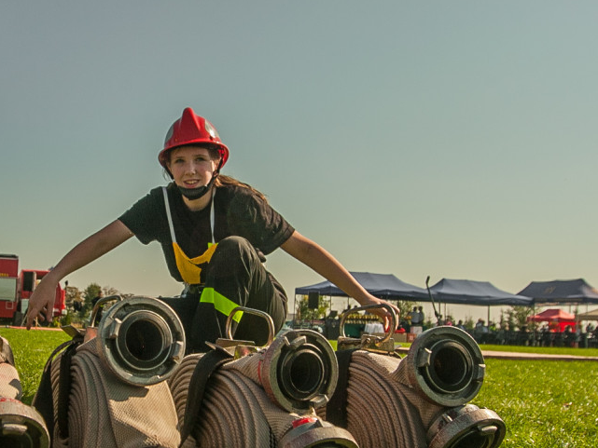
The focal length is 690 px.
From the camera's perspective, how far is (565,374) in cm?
907

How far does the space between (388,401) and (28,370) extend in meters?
4.57

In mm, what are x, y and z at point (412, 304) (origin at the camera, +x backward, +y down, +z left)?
(-43139, 4994, -7070)

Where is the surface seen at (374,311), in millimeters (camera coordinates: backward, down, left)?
(-2197, 278, -239)

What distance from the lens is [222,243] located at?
2863mm

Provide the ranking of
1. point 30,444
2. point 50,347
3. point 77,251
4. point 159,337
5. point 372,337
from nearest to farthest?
point 30,444 → point 159,337 → point 372,337 → point 77,251 → point 50,347

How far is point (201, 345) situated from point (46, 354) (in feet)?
20.7

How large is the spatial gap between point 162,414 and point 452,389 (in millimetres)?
727

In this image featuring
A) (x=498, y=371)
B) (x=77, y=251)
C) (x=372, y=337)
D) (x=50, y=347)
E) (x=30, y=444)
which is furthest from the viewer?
(x=50, y=347)

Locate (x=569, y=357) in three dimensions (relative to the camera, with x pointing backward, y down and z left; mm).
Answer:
(-15515, 2983, -6042)

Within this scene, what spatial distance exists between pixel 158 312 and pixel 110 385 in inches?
7.0

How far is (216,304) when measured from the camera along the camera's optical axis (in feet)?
9.00

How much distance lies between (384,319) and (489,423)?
24.4 inches

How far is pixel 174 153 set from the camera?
3.30 meters

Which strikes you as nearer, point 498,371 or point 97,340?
point 97,340

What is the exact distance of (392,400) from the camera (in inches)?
70.2

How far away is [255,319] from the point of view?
313 centimetres

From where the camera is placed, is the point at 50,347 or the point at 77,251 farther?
the point at 50,347

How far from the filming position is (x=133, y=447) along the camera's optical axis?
4.40 feet

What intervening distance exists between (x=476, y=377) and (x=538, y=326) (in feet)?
173

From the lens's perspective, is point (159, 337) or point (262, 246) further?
point (262, 246)

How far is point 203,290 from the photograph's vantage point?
2778mm

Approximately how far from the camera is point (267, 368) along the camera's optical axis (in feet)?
5.20
